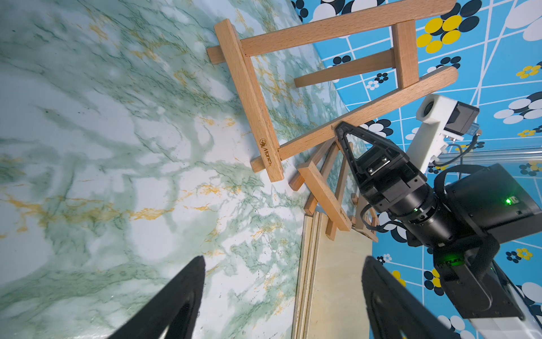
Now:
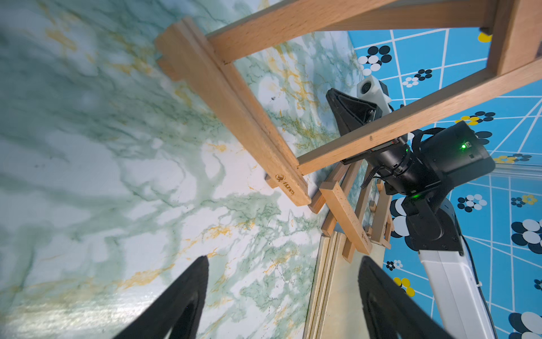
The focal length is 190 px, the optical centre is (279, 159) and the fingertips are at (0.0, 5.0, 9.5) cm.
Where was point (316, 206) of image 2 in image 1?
[295, 183]
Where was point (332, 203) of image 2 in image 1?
[313, 187]
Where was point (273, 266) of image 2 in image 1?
[259, 233]
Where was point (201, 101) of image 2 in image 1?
[193, 84]
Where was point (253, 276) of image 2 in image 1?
[241, 237]
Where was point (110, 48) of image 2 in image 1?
[129, 40]
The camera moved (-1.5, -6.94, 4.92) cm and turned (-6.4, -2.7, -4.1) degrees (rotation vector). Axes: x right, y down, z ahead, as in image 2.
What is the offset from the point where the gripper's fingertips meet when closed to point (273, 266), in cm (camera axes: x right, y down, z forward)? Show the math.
Same point in image 1: (259, 233)
Lens distortion: small
Corrected for the turn = (259, 233) rotated by (6.4, 2.7, 4.1) degrees = (264, 208)
Disparity in y = 208 - 266 = -58 px
Pixels from centre = 208 - 159 = 49 px
Depth = (focal length * move down - pixels from centre * move ahead) / disparity = (190 * (-6.94) - 49 * 4.92) / (-58) = (-1318.6 - 241.08) / (-58) = -1559.68 / (-58) = 26.9 cm
Right of the camera ~ -1.0 cm
Down from the camera ~ 14.3 cm
Offset = (right, down, depth) - fingertips = (-1.0, 14.3, 26.9) - (0.0, 5.0, 9.5) = (-1.0, 9.3, 17.4) cm
Between the fingers? no
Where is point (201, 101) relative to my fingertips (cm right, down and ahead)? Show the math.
Same point in image 1: (193, 84)
Lens distortion: small
Corrected for the turn = (193, 84) rotated by (6.4, 2.7, 4.1) degrees = (206, 54)
Disparity in y = 54 - 101 = -47 px
Pixels from centre = 54 - 159 = -105 px
Depth = (focal length * move down - pixels from centre * move ahead) / disparity = (190 * (-6.94) - (-105) * 4.92) / (-47) = (-1318.6 - (-516.6)) / (-47) = -802 / (-47) = 17.1 cm
Right of the camera ~ -7.1 cm
Down from the camera ~ -4.9 cm
Offset = (right, down, depth) - fingertips = (-7.1, -4.9, 17.1) - (0.0, 5.0, 9.5) = (-7.1, -9.9, 7.6) cm
Between the fingers? no
